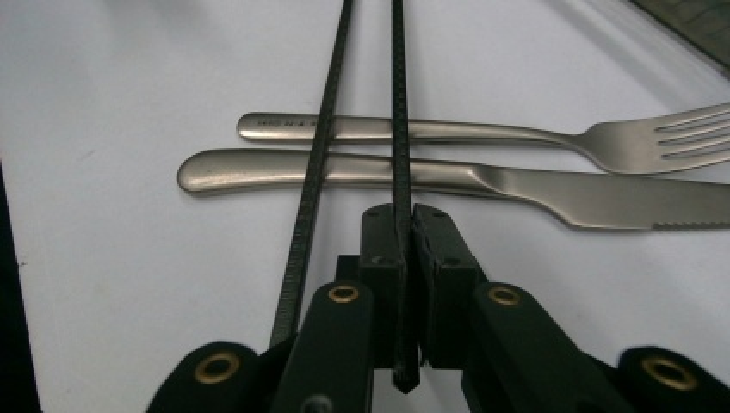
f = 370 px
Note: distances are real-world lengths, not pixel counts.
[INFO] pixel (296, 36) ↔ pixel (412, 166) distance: 89 millimeters
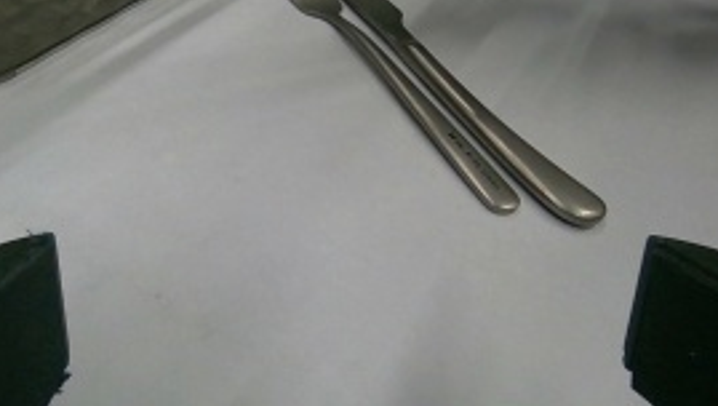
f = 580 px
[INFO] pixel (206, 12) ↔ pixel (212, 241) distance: 133 millimeters
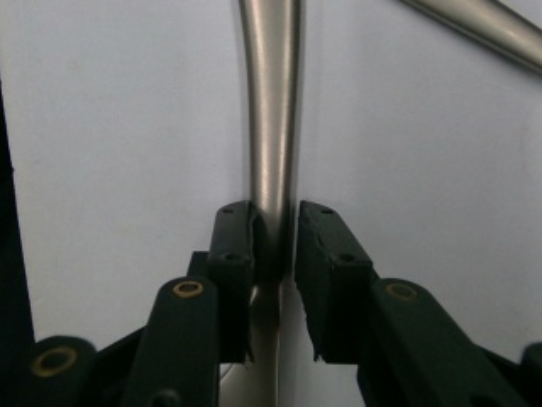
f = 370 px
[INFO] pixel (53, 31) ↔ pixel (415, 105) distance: 101 millimeters
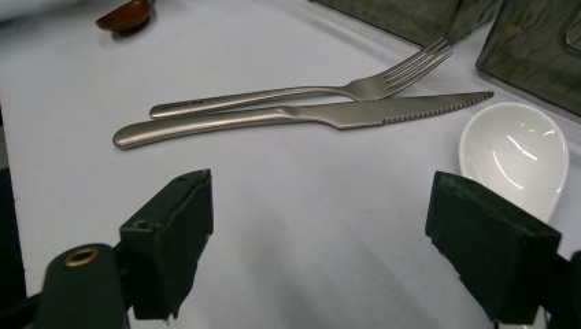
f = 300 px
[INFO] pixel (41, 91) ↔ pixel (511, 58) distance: 330 millimeters
